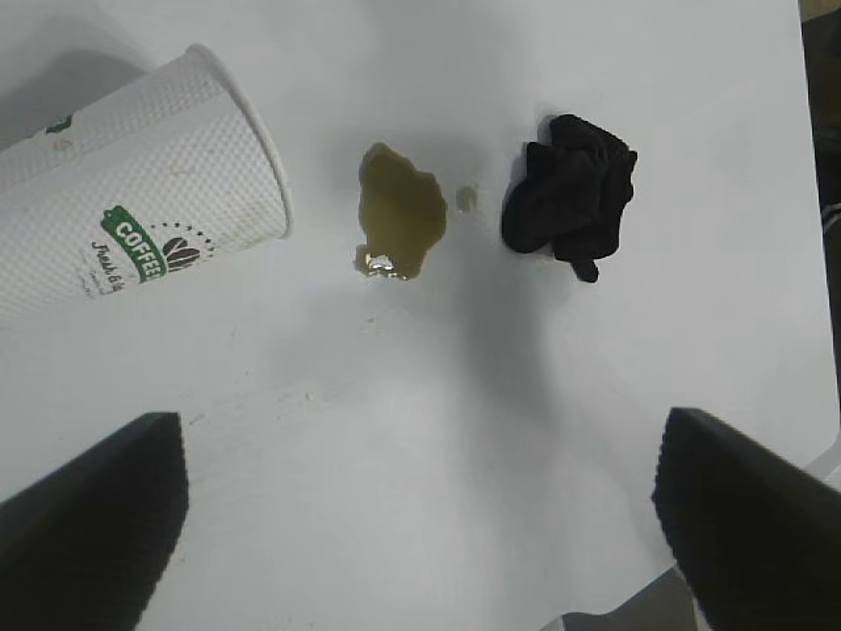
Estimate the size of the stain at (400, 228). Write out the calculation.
Actual size ≈ 7.1 cm
Opposite edges: (398, 277), (404, 158)
Size in pixels = sqrt((404 - 398)^2 + (277 - 158)^2) = 119 px
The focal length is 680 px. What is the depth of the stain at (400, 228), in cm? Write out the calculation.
Distance from the camera = focal length * actual size / size in pixels = 680 * 7.1 / 119 = 40.6 cm
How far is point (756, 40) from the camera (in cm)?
51.3
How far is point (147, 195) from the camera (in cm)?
24.4
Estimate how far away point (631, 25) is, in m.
0.443
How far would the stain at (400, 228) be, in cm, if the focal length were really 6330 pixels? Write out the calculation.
Distance from the camera = focal length * actual size / size in pixels = 6330 * 7.1 / 119 = 377.7 cm
